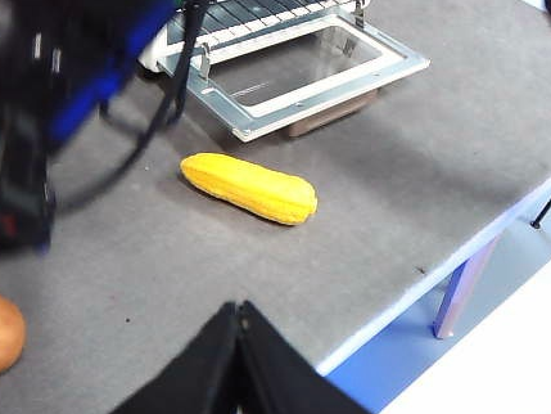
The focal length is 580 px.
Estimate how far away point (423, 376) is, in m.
0.464
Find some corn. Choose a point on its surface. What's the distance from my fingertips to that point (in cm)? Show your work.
Where the fingertips would meet: pixel (241, 343), depth: about 12.3 cm
Corn: pixel (283, 198), depth: about 52.2 cm
Forward = object depth - fingertip depth = 52.2 - 12.3 = 39.9 cm
Right of the fingertips: about 4.1 cm
Down from the fingertips: about -3.3 cm
Total distance = sqrt(forward^2 + right^2 + down^2) = sqrt(39.9^2 + 4.1^2 + (-3.3)^2) = 40.2 cm
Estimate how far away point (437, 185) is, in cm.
61.8
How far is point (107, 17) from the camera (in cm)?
28.2
